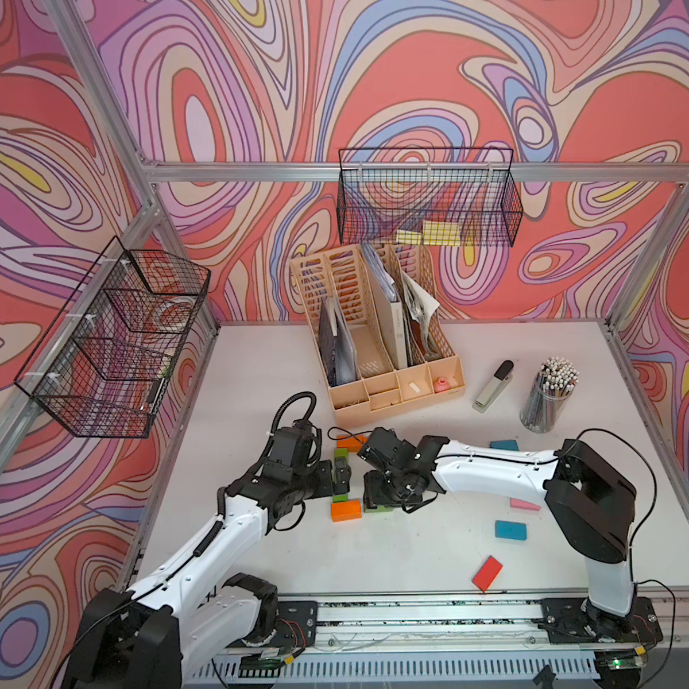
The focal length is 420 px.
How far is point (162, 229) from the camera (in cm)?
99.0
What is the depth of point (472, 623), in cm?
76.4
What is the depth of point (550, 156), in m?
0.919
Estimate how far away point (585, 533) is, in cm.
47.7
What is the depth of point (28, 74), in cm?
65.9
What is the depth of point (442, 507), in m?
0.892
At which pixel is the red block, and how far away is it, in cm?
(489, 570), 80.5 cm
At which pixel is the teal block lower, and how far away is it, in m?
(516, 531), 0.851 m
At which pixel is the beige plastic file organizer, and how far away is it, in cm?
(384, 341), 105.8 cm
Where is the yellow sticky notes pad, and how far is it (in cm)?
(444, 233), 84.1 cm
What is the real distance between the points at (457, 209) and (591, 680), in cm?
97.3
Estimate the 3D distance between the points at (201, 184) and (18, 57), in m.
0.346
